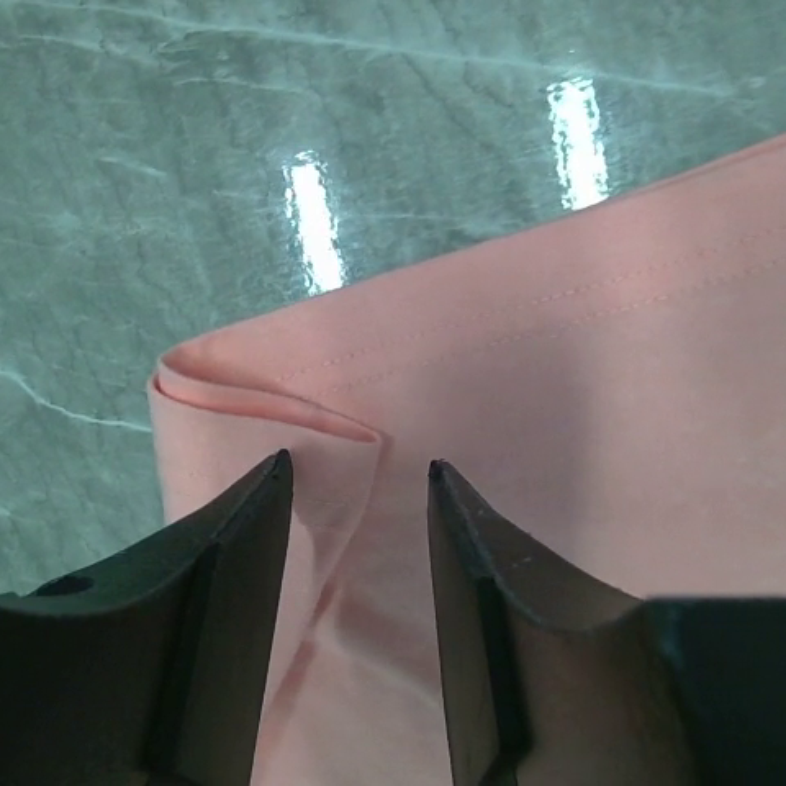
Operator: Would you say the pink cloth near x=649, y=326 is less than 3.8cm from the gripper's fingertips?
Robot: nope
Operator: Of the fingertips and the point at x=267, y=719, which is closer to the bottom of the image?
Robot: the point at x=267, y=719
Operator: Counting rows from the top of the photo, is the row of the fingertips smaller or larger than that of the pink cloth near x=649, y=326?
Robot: larger
